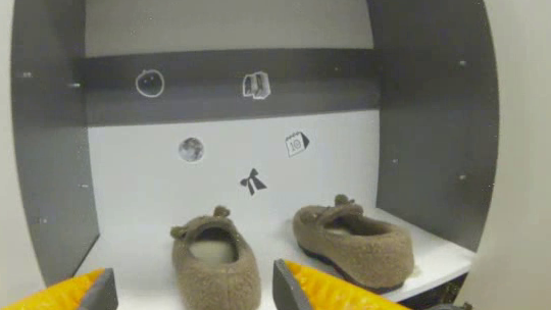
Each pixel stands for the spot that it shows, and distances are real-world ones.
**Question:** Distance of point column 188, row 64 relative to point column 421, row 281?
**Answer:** Roughly 51.0 centimetres

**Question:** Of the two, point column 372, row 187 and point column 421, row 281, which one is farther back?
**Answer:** Point column 372, row 187

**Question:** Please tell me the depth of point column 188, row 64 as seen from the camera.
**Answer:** Roughly 50.2 centimetres

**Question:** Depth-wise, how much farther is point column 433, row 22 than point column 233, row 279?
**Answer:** Roughly 14.9 centimetres

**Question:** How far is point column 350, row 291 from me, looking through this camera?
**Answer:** Roughly 13.3 centimetres

